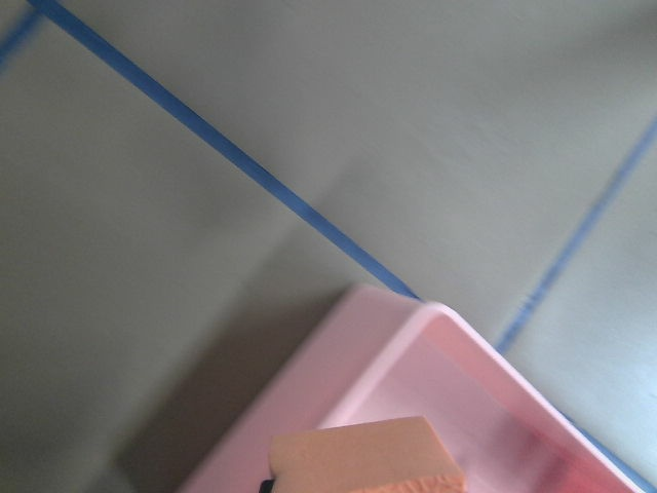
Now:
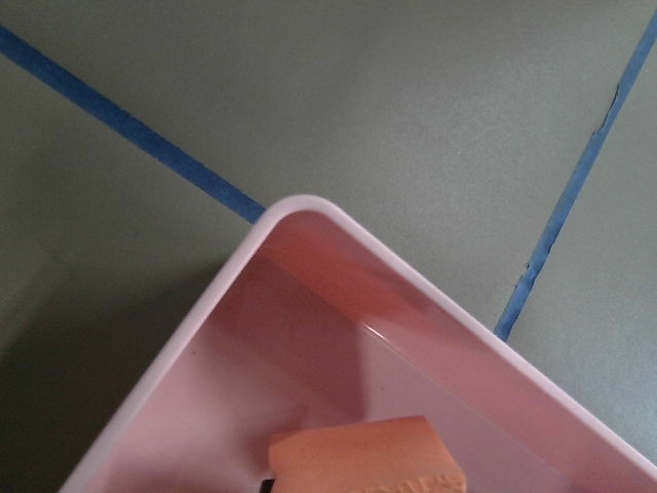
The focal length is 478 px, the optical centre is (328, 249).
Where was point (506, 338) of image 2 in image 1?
[459, 311]
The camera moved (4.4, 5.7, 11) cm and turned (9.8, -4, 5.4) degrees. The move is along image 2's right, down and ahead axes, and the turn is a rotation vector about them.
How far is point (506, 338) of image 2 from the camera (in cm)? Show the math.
Match in image 1: (459, 311)
Lens distortion: small
With the camera's turn undone = (459, 311) rotated by (-9.8, 4, -5.4) degrees = (511, 384)
Parallax in y = 384 - 338 = 46 px
Pixels from centre = 384 - 249 = 135 px
Depth = (focal length * move down - pixels from centre * move ahead) / parallax = (478 * 5.7 - 135 * 11) / 46 = (2724.6 - 1485) / 46 = 1239.6 / 46 = 26.9 cm
